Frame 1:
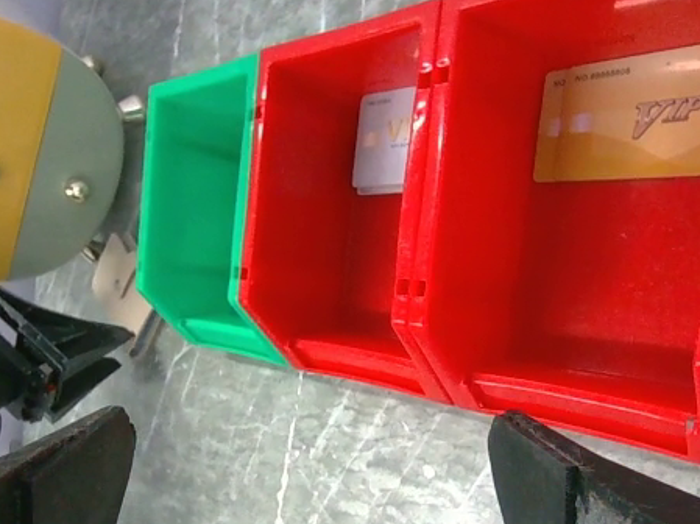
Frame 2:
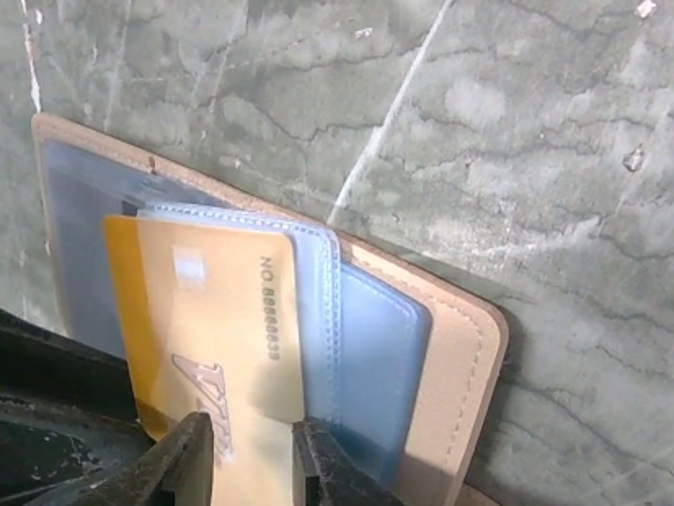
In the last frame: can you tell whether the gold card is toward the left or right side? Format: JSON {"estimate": "left"}
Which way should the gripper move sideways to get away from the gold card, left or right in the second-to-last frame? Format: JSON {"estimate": "left"}
